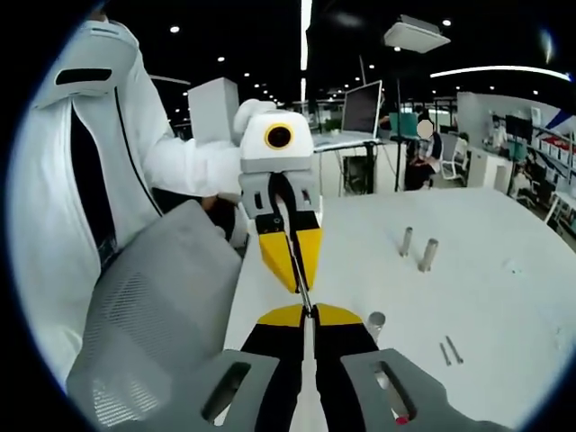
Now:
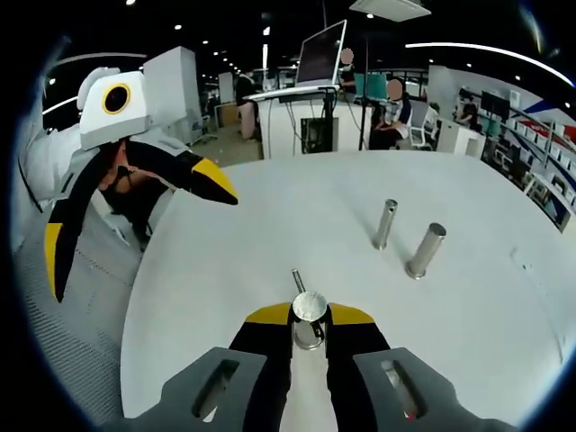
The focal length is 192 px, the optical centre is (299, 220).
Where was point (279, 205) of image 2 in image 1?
[342, 232]
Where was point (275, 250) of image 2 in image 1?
[343, 257]
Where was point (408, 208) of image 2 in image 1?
[424, 234]
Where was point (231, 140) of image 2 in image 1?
hidden
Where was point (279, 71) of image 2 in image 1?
[317, 104]
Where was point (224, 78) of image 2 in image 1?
hidden
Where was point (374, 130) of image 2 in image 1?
[410, 164]
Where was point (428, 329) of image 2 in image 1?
[430, 299]
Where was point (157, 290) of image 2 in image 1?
[265, 278]
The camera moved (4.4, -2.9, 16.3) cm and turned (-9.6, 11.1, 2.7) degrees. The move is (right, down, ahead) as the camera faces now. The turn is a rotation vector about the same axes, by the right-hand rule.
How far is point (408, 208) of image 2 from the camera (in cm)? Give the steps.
Same point in image 1: (424, 234)
Lens distortion: too large to triangulate
Depth by eye ≈ 27.6 cm
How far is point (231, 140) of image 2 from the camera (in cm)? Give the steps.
Same point in image 1: hidden, so can't triangulate
Depth by eye ≈ 337.1 cm
